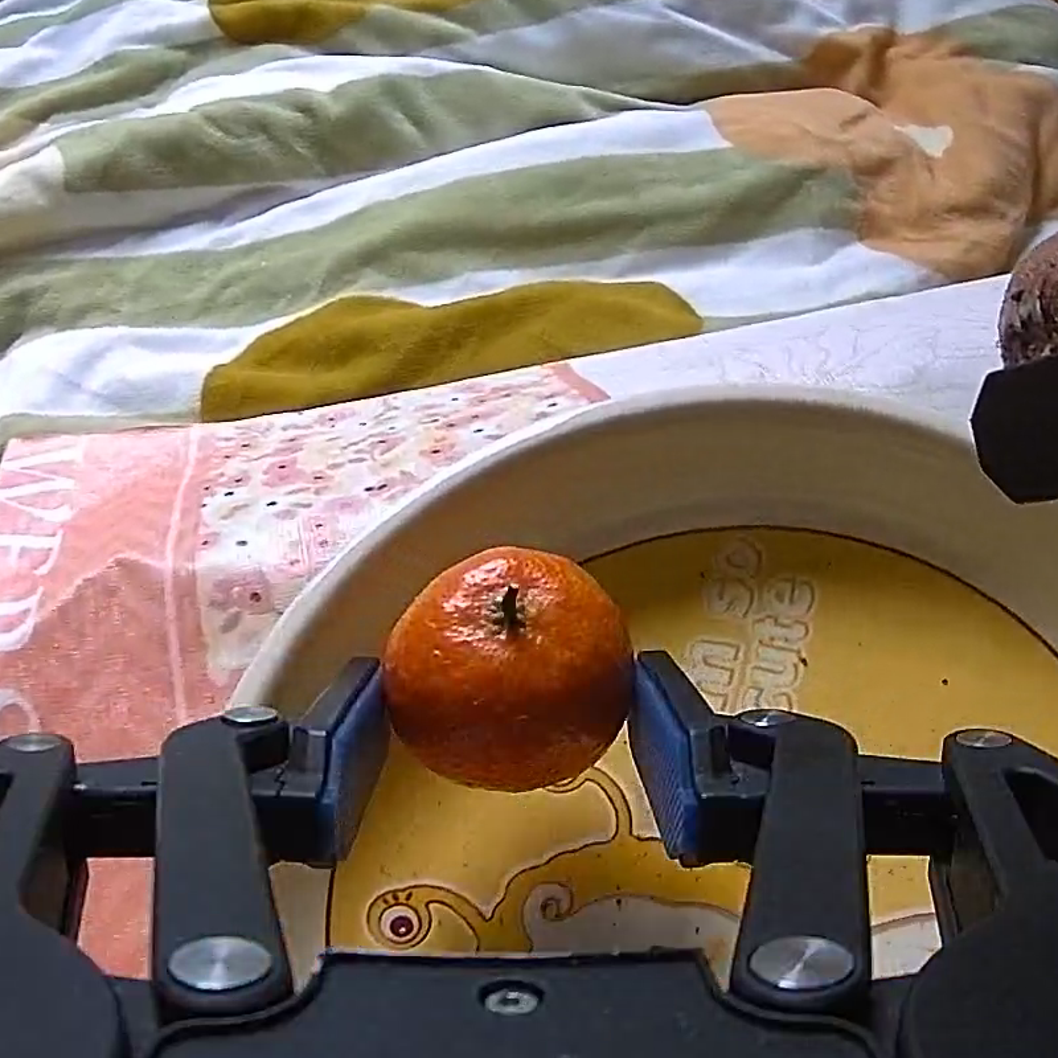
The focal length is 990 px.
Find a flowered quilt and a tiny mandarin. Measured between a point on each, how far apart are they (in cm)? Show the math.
Flowered quilt: pixel (368, 121), depth: about 61.7 cm
Tiny mandarin: pixel (508, 681), depth: about 13.3 cm
Gap across the image: about 26.8 cm
Depth gap = 61.7 - 13.3 = 48.4 cm
Total distance = sqrt(gap across the image^2 + depth gap^2) = sqrt(26.8^2 + 48.4^2) = 55.3 cm
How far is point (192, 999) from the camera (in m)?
0.058
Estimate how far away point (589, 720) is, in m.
0.136
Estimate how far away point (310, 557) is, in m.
0.218
